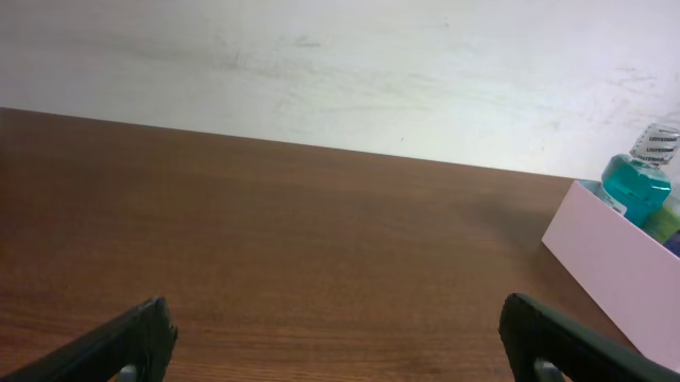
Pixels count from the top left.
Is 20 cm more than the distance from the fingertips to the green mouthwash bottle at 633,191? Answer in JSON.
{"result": false}

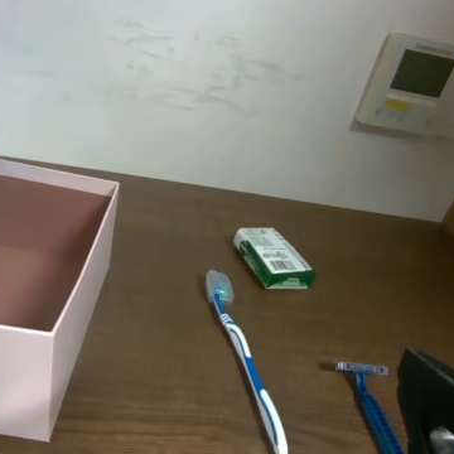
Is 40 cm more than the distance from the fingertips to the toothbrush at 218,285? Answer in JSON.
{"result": true}

